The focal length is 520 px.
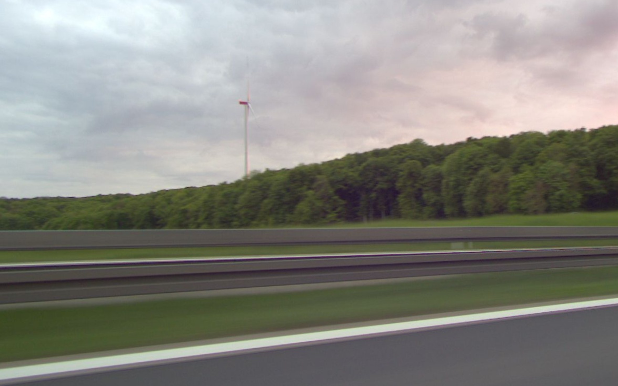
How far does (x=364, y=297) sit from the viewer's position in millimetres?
7694

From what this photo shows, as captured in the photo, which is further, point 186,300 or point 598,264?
point 598,264

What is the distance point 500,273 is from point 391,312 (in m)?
2.92

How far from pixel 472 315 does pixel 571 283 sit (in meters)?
3.65

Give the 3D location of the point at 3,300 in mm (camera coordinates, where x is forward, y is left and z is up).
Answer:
(5603, 2989, -1034)

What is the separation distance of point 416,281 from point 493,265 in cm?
146

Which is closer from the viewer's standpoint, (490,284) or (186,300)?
(186,300)

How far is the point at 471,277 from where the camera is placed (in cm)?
865

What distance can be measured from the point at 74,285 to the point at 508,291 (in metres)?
6.11

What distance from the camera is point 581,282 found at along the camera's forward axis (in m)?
9.37

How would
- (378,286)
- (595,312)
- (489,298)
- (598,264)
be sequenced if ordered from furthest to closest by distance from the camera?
1. (598,264)
2. (378,286)
3. (489,298)
4. (595,312)

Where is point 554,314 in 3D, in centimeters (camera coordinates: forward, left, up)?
(684, -344, -163)

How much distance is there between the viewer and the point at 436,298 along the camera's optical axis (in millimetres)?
7511

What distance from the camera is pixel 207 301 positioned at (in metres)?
7.73

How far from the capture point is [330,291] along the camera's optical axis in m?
8.47

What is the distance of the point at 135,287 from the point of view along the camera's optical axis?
607 cm

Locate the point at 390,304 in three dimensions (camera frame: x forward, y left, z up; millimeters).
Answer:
(7148, -1150, -1506)

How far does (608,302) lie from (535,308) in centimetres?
159

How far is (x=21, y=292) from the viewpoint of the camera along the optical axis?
5.72 metres

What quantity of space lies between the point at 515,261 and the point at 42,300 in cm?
676

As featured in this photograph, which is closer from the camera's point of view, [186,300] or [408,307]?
[408,307]

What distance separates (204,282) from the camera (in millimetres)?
6379

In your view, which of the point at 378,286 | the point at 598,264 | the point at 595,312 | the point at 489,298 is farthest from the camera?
the point at 598,264
